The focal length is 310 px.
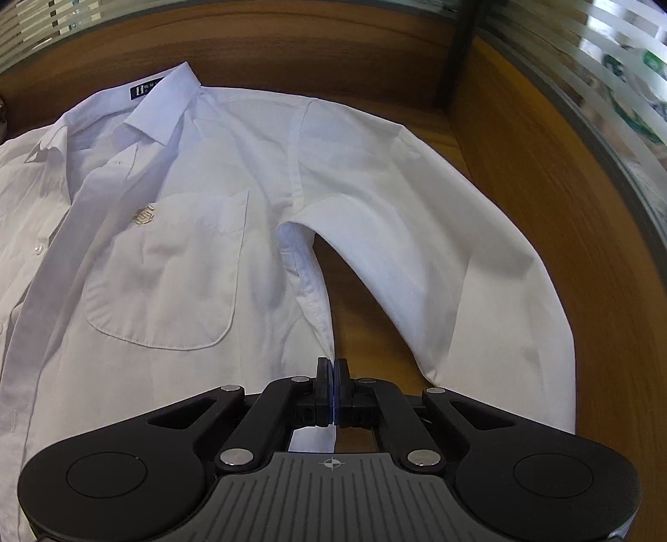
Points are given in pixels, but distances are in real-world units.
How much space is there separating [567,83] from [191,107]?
0.354 metres

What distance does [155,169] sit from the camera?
24.0 cm

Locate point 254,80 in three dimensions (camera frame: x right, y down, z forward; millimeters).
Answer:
(-107, -262, 374)

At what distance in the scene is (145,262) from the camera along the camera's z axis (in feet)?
0.609

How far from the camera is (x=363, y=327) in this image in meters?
0.193

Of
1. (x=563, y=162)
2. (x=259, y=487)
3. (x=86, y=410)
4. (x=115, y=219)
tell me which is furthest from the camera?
(x=115, y=219)

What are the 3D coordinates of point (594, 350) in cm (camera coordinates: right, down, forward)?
(13.7, 3.8, 12.2)

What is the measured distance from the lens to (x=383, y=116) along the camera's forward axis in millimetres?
335

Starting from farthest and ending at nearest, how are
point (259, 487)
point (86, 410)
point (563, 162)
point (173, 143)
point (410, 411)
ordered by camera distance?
point (173, 143)
point (563, 162)
point (86, 410)
point (410, 411)
point (259, 487)

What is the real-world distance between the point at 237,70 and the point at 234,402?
43.1cm

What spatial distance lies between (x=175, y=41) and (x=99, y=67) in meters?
0.146

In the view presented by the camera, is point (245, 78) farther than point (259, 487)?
Yes

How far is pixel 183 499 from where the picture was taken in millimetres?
42

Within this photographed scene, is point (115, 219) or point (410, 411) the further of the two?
point (115, 219)

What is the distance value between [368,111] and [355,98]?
0.138ft

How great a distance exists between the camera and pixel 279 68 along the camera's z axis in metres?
0.361

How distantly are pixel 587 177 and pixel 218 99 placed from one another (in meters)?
0.352

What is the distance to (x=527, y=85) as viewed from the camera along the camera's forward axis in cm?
18.8

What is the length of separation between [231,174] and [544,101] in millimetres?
252

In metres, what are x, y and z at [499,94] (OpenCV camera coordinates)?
(0.151, -0.163, 0.232)

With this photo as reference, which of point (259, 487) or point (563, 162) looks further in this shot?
point (563, 162)

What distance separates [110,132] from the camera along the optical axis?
0.930ft

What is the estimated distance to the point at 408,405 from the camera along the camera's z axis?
7.9 centimetres
